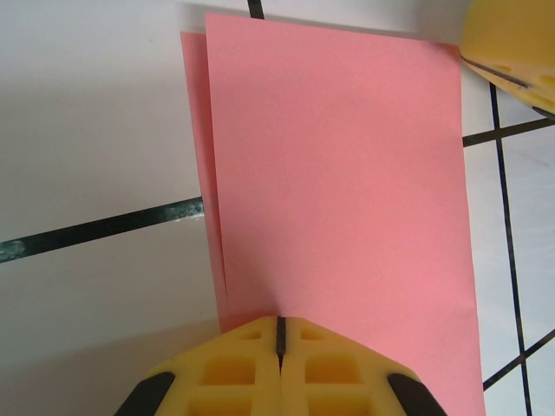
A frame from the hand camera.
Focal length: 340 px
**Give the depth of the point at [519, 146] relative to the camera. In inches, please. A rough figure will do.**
Roughly 6 inches.

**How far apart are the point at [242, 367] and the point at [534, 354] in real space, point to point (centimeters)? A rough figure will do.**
The distance is about 16 centimeters.

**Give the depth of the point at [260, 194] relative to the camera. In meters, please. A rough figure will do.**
Depth: 0.09 meters.

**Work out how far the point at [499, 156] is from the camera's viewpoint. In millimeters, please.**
140 millimeters, roughly.

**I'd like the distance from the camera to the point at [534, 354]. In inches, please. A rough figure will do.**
6 inches from the camera.

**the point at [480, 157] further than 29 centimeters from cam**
No.

